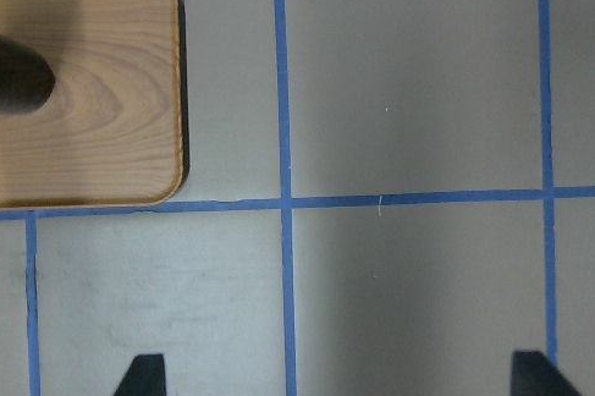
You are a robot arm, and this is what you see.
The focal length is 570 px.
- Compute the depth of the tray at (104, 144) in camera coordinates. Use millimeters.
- The image puts the tray at a depth of 528 millimeters.
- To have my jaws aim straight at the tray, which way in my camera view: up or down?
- Per the wrist feed, pointing the jaws at the tray needs a move up.
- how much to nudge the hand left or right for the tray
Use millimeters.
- The TCP must translate sideways to align with the tray, by 187 millimeters to the left.
